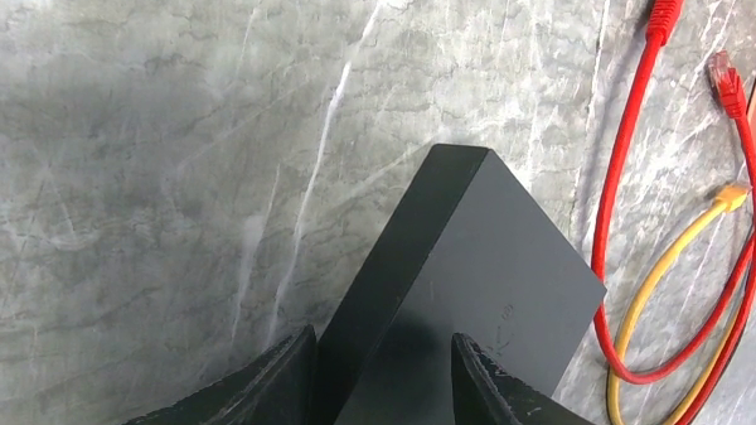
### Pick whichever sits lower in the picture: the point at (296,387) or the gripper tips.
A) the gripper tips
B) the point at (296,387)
B) the point at (296,387)

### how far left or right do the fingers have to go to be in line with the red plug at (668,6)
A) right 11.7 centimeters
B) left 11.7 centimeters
A) right 11.7 centimeters

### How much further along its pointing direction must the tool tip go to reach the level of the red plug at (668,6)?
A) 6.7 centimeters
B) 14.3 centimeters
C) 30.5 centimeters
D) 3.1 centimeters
B) 14.3 centimeters

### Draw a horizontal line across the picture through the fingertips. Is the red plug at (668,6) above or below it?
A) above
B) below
A) above

